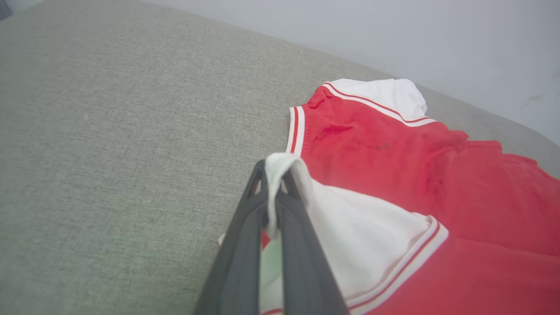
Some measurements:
Which is further off, the point at x=162, y=148 or the point at x=71, y=33?
the point at x=71, y=33

Which is further off, the point at x=69, y=251 or the point at x=357, y=29?
the point at x=357, y=29

Which is further off, the point at x=263, y=117 or the point at x=177, y=237?
the point at x=263, y=117

From this vantage point, how far off is the point at x=108, y=278, in centimeters?
11.9 centimeters

what is distance between the point at x=71, y=33 and the point at x=357, y=29
In centimeters, please.
50.6 centimeters

